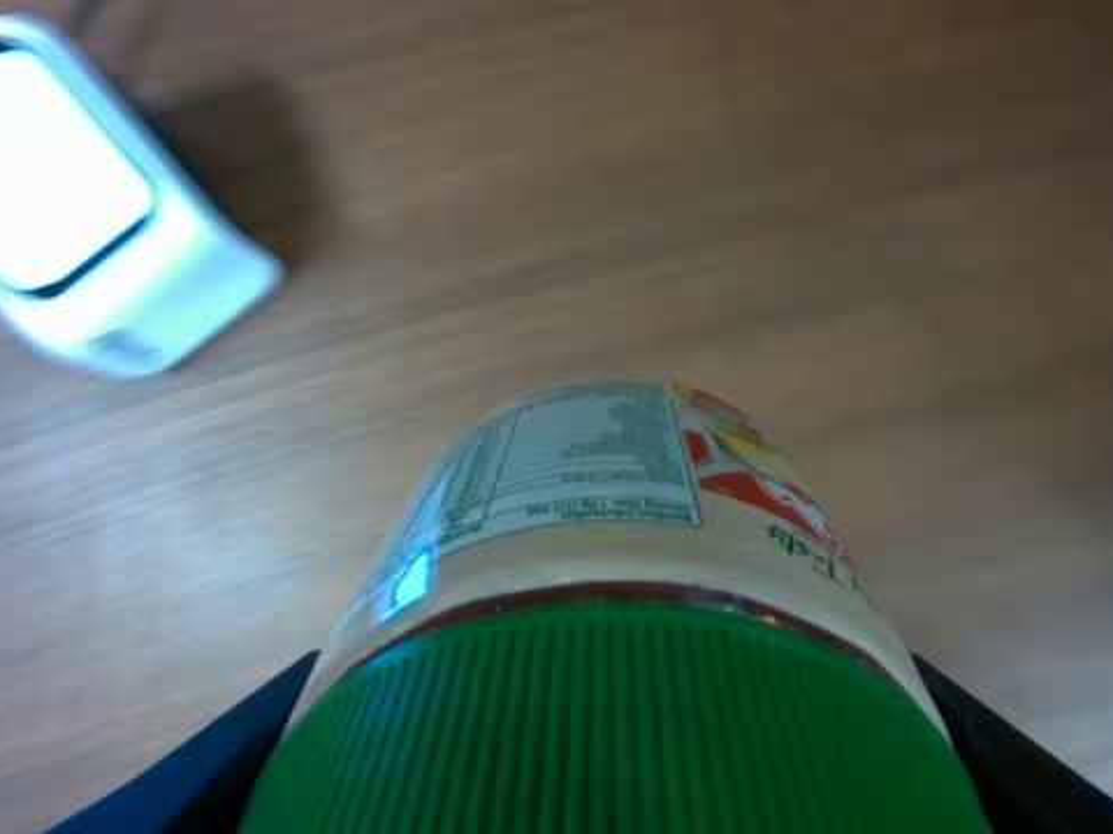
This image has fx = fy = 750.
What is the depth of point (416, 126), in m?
0.364
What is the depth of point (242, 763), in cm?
6.8
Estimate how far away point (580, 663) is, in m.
0.061
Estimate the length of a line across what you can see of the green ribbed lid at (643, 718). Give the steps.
True span ≈ 5.7 cm
Endpoints: (302, 718), (926, 718)
Span in pixels = 926 − 302 = 624 px
